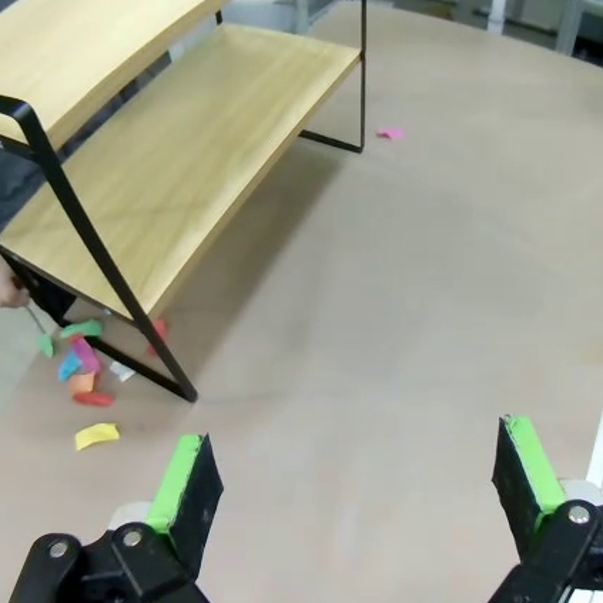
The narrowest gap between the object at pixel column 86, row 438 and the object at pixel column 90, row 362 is 6 cm.
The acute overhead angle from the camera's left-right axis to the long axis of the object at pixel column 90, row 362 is 54°.
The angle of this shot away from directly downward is 32°.
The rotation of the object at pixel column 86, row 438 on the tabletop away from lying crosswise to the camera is 18°.
